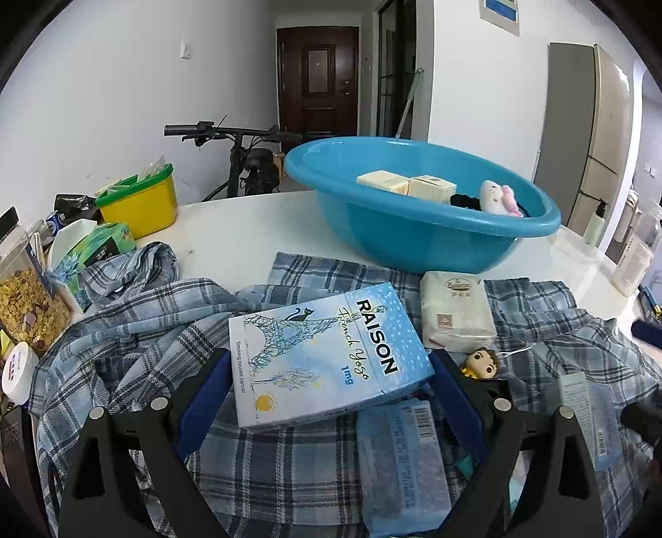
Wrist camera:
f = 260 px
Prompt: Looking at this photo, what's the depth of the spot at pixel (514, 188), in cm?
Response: 28.8 cm

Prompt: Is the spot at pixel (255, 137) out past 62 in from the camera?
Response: no

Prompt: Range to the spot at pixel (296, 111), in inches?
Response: 128.5 in

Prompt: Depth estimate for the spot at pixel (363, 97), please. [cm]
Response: 288.9 cm

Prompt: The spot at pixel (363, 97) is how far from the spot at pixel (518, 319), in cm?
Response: 375.8 cm

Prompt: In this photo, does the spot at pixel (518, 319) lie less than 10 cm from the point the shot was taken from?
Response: no

